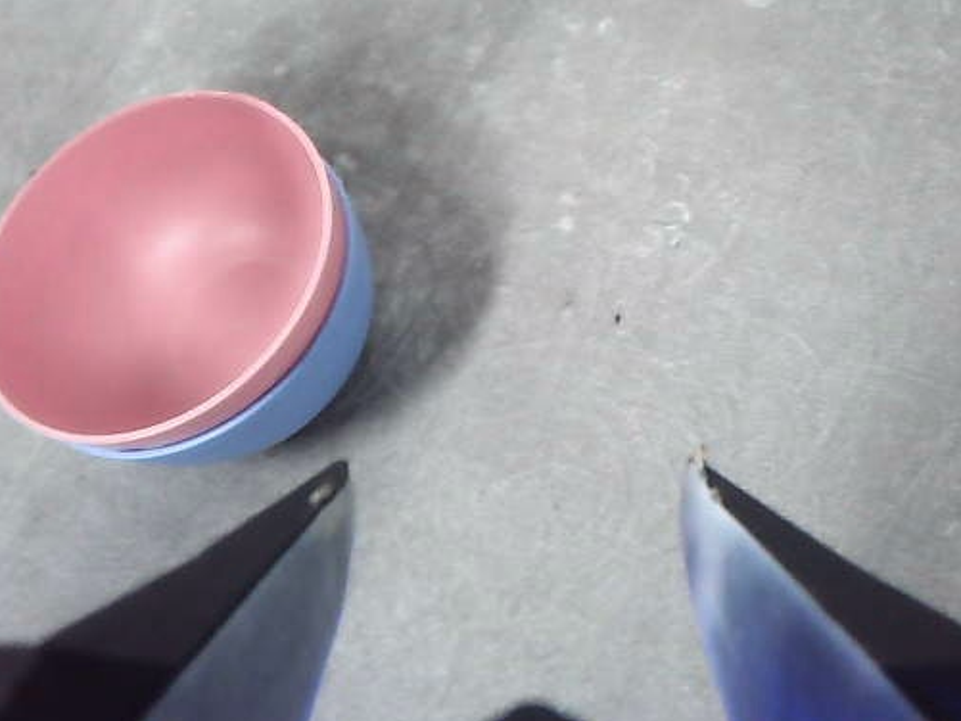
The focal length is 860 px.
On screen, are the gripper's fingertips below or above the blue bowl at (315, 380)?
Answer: Below.
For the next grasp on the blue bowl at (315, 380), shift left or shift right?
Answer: Left.
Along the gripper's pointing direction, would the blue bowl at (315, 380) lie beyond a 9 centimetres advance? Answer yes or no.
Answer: Yes.
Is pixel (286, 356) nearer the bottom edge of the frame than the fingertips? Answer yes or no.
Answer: No.
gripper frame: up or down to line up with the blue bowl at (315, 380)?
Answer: Down.
